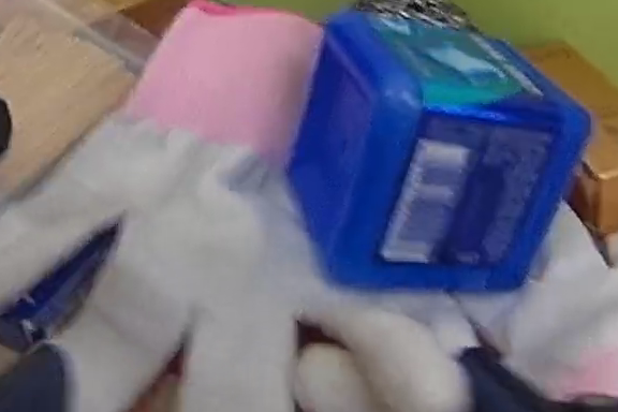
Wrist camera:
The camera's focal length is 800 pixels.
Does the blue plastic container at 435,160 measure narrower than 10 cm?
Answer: yes
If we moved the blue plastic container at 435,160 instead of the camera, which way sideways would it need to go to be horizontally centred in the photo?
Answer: left
